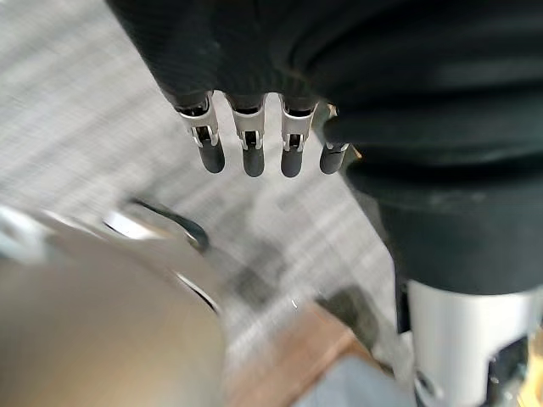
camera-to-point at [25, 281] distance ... 0.123 meters
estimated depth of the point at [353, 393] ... 0.415 meters
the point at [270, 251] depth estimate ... 0.609 meters
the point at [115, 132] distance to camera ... 0.516 meters
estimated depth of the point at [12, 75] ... 0.469 meters
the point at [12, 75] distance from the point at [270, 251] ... 0.610 meters
